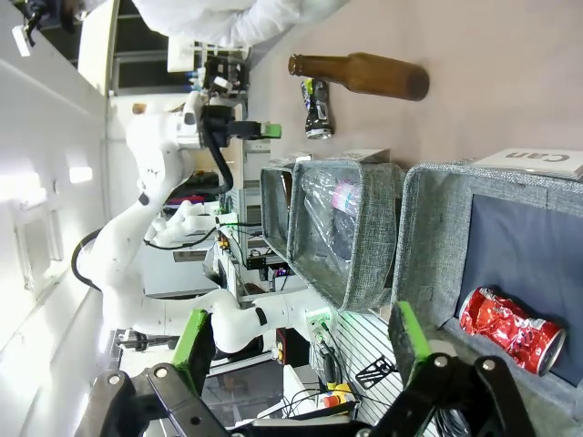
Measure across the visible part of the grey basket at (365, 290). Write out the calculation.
Actual size ~ 22.1 cm
Edge pixels: (337, 307), (349, 161)
Apparent size = sqrt((349 - 337)**2 + (307 - 161)**2) = 146 px
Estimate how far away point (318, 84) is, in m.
0.663
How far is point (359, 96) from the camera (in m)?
0.569
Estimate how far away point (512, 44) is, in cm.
26.2
